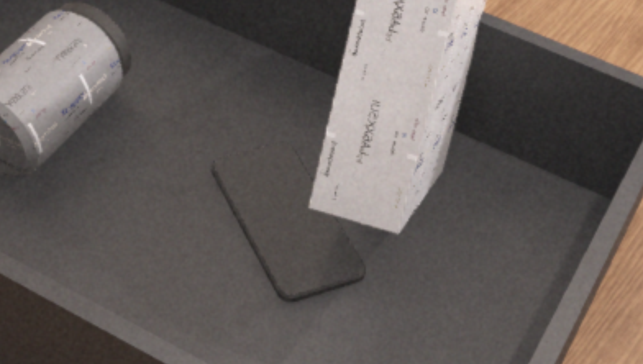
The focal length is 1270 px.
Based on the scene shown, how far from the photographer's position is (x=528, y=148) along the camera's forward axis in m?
1.021

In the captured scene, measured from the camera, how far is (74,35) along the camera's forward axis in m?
0.958

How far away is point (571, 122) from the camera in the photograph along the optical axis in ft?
3.225

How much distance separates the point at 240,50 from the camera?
1.086m

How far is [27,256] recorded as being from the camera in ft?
2.991

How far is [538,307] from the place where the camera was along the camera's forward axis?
3.063ft
